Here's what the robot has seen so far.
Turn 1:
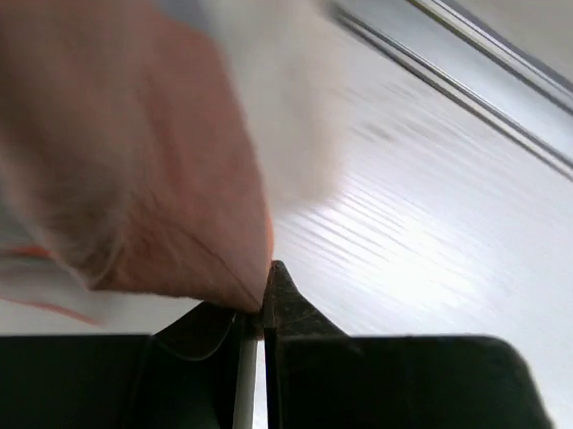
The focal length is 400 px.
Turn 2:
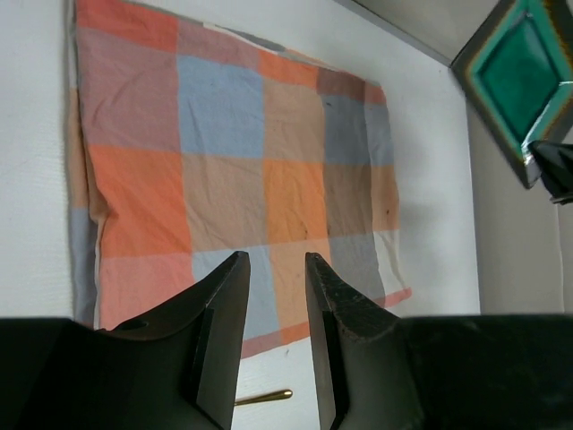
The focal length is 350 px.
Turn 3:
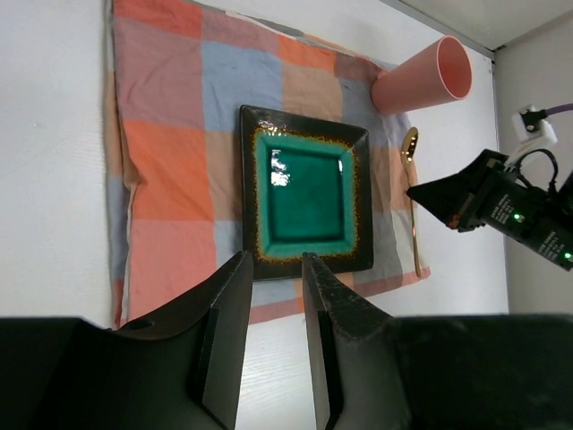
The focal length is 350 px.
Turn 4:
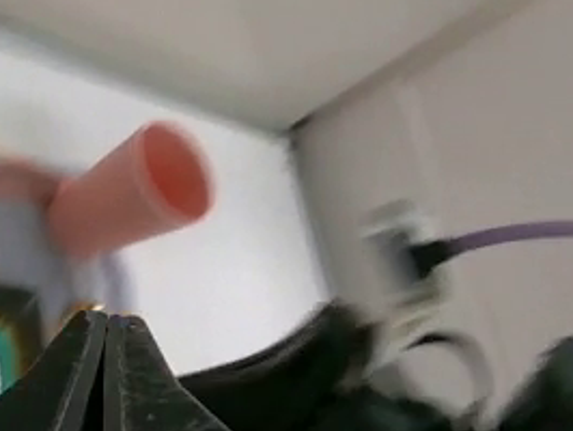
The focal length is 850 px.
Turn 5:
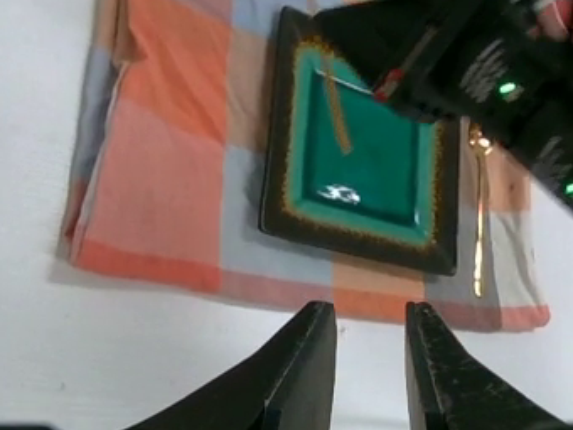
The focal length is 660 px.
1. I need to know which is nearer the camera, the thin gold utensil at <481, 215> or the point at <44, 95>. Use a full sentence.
Looking at the thin gold utensil at <481, 215> and the point at <44, 95>, the camera sits closer to the point at <44, 95>.
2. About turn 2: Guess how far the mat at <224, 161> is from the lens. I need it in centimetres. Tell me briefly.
The mat at <224, 161> is at a depth of 38.6 cm.
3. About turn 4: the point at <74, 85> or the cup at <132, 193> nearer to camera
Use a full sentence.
Out of the point at <74, 85> and the cup at <132, 193>, closest to the camera is the cup at <132, 193>.
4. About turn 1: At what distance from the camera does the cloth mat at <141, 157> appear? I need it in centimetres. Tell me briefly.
The cloth mat at <141, 157> sits 14.3 cm from the camera.
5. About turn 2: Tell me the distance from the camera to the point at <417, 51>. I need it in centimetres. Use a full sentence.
Relative to the camera, the point at <417, 51> sits at a depth of 69.0 cm.
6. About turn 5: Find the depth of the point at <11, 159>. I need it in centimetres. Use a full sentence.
The camera sees the point at <11, 159> at a depth of 45.9 cm.
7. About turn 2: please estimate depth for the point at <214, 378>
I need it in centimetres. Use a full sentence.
The range from the camera to the point at <214, 378> is 8.6 cm.
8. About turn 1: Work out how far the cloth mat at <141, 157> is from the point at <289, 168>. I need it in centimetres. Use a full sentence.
Between the cloth mat at <141, 157> and the point at <289, 168>, the distance is 5.7 cm.
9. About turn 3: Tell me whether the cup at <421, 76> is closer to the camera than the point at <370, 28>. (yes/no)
yes
